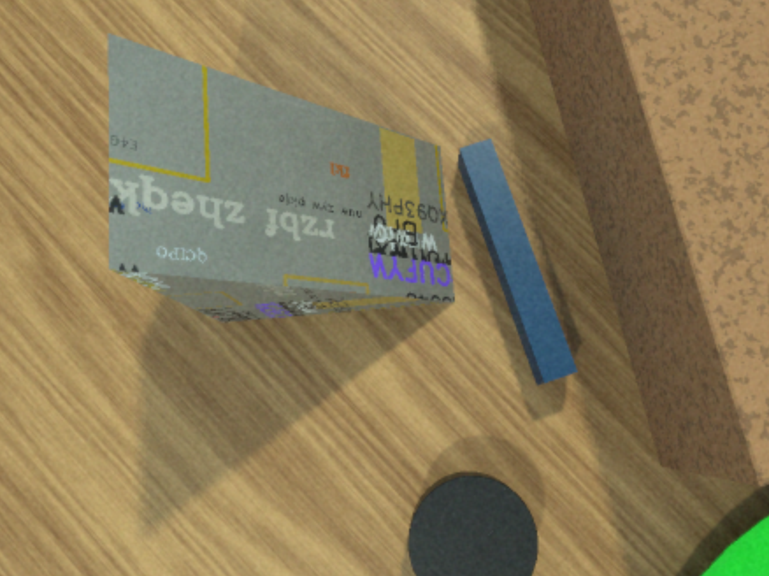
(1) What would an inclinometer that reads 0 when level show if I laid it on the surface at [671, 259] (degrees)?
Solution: 90
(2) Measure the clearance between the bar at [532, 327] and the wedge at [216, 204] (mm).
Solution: 6
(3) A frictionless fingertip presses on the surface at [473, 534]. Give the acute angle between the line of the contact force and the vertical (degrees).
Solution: 0
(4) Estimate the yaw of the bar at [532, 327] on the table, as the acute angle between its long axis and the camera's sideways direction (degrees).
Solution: 72
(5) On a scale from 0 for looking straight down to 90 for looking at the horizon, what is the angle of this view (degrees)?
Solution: 9
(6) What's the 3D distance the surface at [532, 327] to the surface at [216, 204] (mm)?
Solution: 124
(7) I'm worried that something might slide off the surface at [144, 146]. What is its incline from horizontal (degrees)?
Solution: 52
